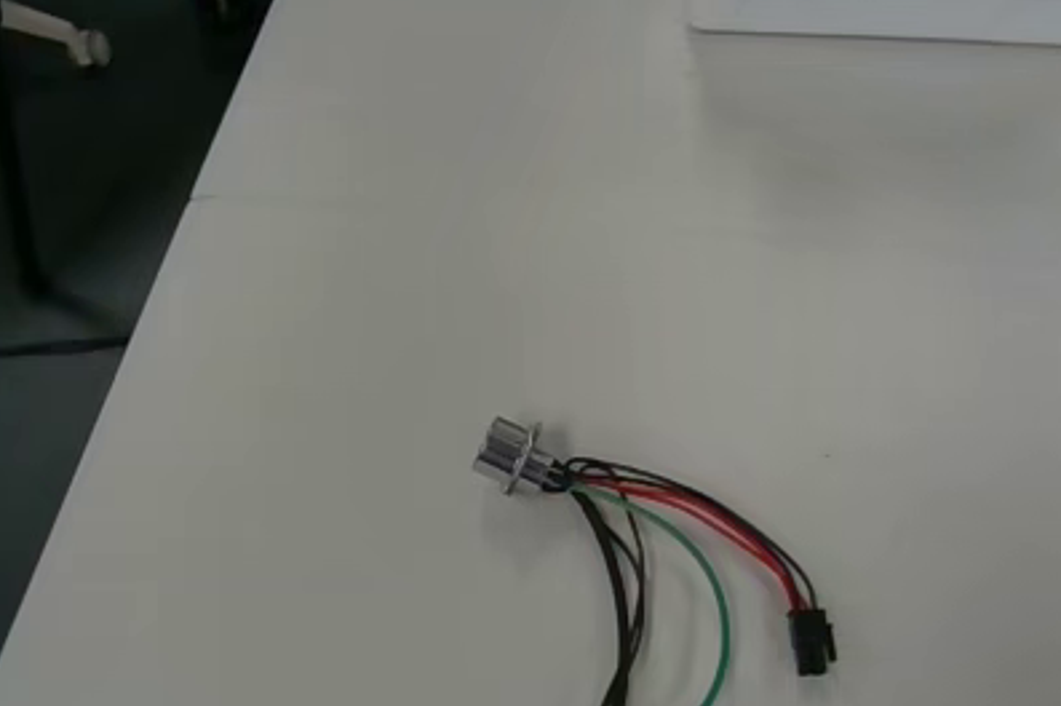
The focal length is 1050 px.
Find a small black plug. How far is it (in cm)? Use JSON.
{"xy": [811, 640], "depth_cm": 41.8}
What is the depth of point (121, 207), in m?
1.528
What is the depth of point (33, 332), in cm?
143.9
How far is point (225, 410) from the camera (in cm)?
51.6
